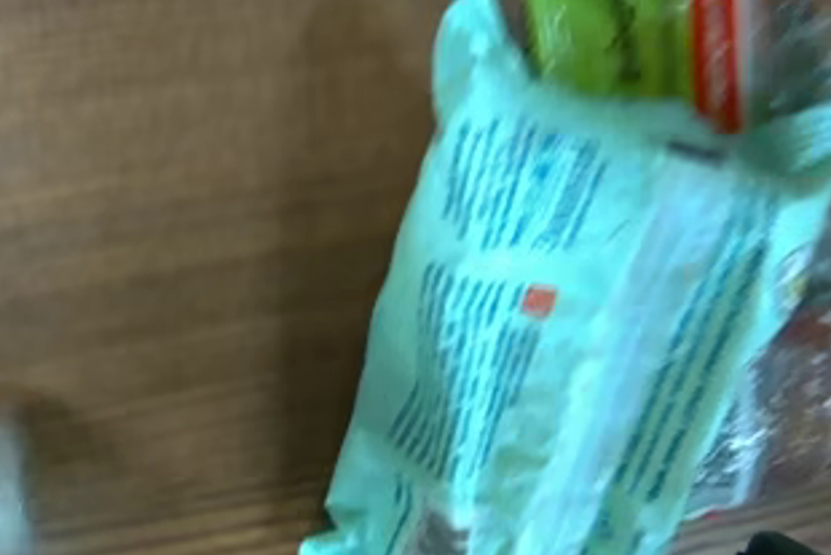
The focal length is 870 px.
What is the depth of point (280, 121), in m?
0.17
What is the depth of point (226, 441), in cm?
18.7
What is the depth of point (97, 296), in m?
0.17
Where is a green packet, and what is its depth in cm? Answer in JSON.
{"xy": [609, 231], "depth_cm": 14.5}
